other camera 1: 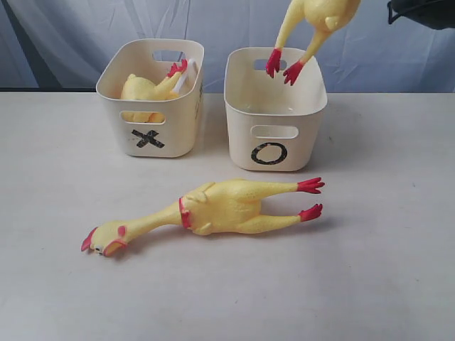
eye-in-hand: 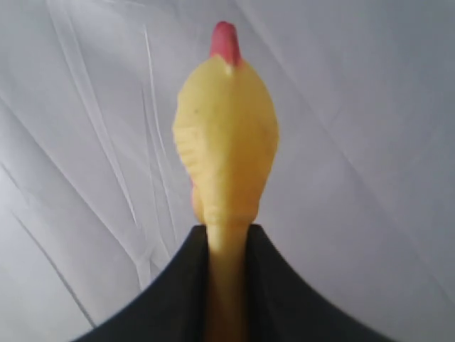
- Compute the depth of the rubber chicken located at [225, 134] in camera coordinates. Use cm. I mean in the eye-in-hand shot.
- 9 centimetres
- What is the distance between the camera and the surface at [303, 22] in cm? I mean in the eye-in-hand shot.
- 36 centimetres
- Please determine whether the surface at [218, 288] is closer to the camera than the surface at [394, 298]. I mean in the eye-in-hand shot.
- Yes
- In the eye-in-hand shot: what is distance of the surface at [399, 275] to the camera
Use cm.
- 37 centimetres
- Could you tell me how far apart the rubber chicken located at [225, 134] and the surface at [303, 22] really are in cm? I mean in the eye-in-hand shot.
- 30 centimetres
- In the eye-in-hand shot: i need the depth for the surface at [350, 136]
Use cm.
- 36 centimetres
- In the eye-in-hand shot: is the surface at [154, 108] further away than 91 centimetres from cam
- No
